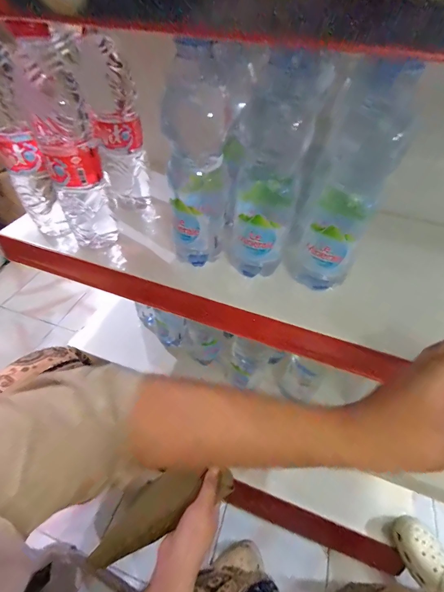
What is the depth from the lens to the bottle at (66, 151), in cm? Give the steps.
Edges: (36, 34), (90, 247)
Actual size across the line of sight ≈ 25.6 cm
Apparent size = sqrt((90 - 36)^2 + (247 - 34)^2) = 220 px
Focal length ≈ 290 px
Depth = focal length * actual size / apparent size = 290 * 25.6 / 220 = 33.7 cm
